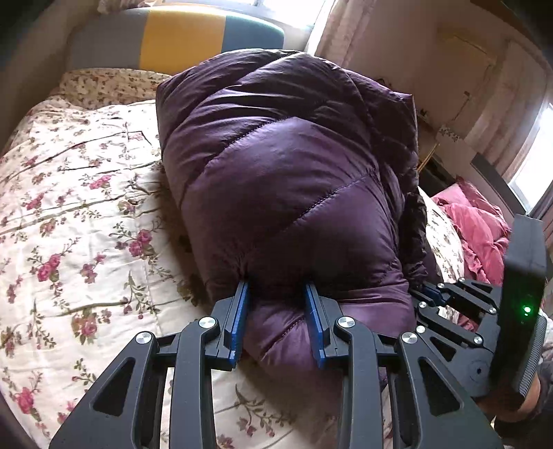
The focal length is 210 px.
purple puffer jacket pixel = x=286, y=179
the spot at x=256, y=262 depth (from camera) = 11.0 cm.
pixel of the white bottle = Not found.
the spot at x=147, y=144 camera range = 24.8 cm.
